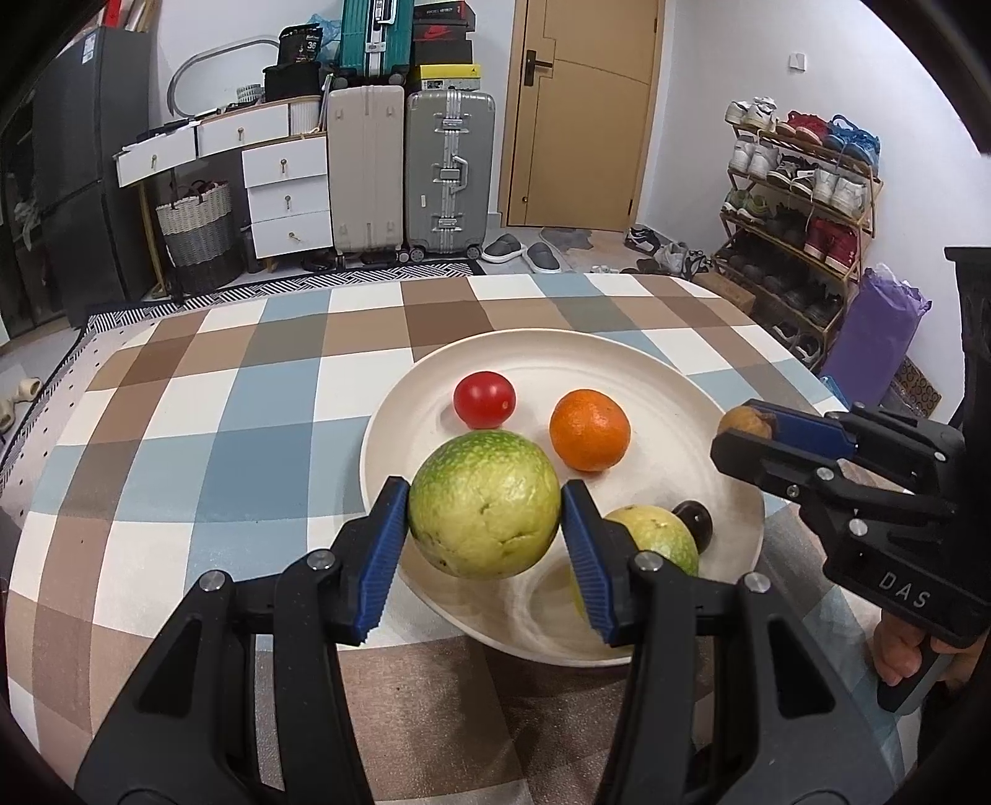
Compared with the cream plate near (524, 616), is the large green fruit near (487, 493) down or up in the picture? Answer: Up.
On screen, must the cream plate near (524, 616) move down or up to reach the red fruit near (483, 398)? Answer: Up.
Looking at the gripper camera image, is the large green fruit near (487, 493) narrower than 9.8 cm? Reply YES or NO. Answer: YES.
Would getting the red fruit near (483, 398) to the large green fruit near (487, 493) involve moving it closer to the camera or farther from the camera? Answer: Closer.
